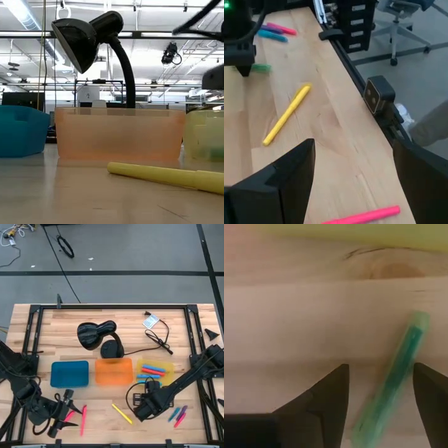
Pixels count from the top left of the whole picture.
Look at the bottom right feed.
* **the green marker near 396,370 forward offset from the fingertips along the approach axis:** 0.5 cm
